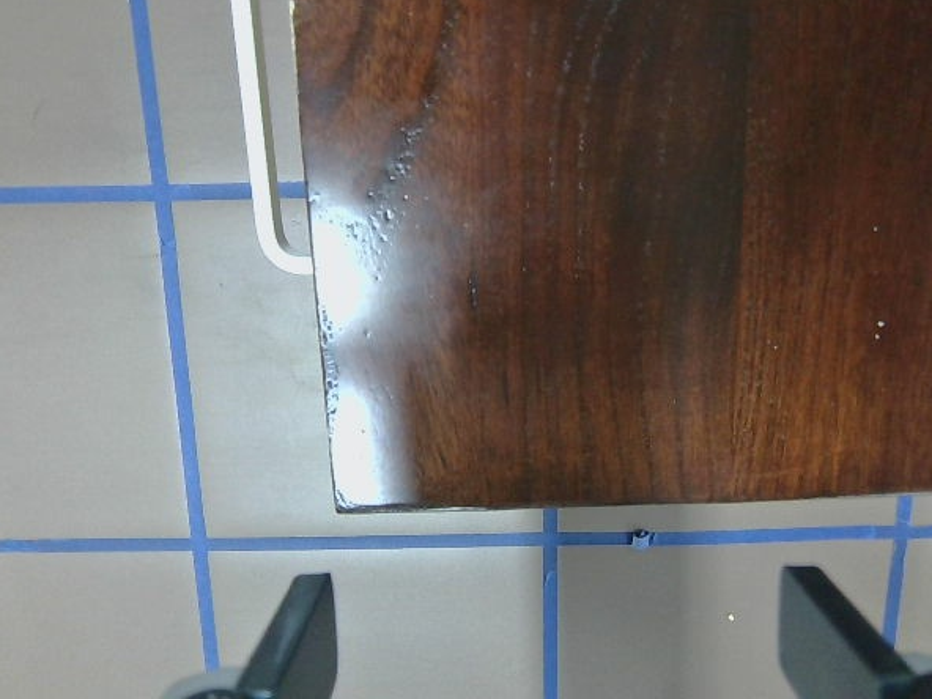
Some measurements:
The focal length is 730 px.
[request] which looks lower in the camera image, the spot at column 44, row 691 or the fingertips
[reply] The spot at column 44, row 691
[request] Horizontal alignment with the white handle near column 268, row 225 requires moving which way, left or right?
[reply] Left
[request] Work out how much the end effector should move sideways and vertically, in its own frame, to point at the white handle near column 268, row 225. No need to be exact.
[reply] Left 4 inches, up 3 inches
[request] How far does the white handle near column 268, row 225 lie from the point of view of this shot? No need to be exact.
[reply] 12 inches
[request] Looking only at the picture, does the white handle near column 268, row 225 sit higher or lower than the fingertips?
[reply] Higher
